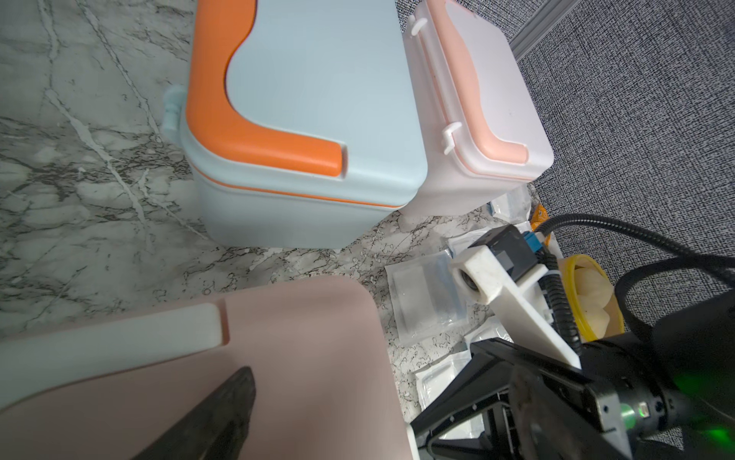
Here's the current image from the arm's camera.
**Question:** Does aligning the hand with the lid at (299, 104) involve moving right?
A) No B) Yes
**Answer:** A)

**Question:** Give the up/down error between the gripper's forward axis and the lid at (299, 104), measured in the wrist camera view.
A) down by 8.4 cm B) up by 8.4 cm
**Answer:** B)

**Question:** How much reach is still needed along the approach axis to get level with the lid at (299, 104)?
A) 16.1 cm B) 8.8 cm C) 54.8 cm D) 29.8 cm
**Answer:** B)

